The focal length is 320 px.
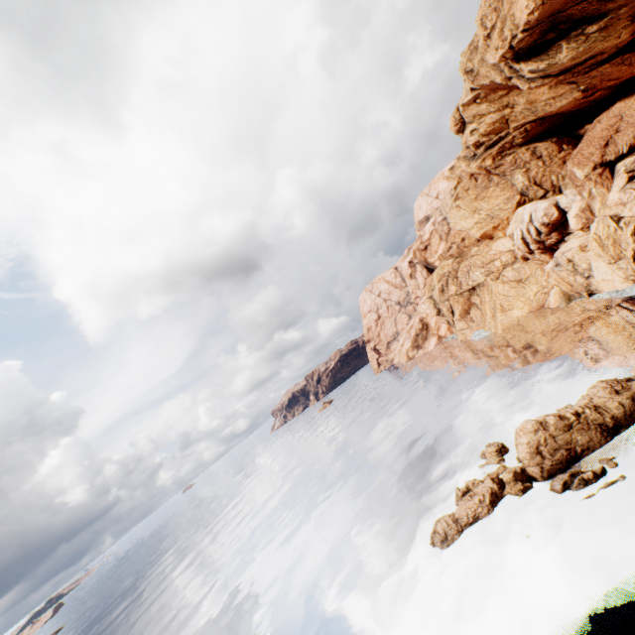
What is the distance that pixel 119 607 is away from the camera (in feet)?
220

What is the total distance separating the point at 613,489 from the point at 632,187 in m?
32.5

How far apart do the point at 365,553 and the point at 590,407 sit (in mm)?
19288

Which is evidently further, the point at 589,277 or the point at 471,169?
the point at 471,169

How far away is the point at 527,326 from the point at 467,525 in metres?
34.9

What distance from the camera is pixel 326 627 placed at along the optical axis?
20.9 meters

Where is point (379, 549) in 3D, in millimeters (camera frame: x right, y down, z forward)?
(4758, 17775, 24359)

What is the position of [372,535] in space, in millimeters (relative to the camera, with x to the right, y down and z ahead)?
(4615, 18252, 26609)

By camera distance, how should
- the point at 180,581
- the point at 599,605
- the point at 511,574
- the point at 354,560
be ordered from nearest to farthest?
the point at 599,605
the point at 511,574
the point at 354,560
the point at 180,581

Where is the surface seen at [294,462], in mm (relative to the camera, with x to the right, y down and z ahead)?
(-5471, 34107, 74500)

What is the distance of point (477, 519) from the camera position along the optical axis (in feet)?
65.6

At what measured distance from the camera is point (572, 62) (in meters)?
27.0

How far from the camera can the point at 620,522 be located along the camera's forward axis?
14.2 metres

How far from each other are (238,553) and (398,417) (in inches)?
1202

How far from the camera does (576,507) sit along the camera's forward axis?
1622 cm

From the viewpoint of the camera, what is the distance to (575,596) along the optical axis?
1287 centimetres

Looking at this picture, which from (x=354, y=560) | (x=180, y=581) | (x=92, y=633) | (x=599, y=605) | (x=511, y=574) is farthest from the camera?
(x=92, y=633)

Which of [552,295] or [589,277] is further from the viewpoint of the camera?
[552,295]

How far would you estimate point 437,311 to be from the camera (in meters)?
72.1

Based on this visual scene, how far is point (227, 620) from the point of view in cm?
3078

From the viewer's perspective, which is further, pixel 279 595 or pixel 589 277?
pixel 589 277

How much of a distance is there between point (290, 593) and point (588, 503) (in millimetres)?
24414

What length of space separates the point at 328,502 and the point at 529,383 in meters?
26.5
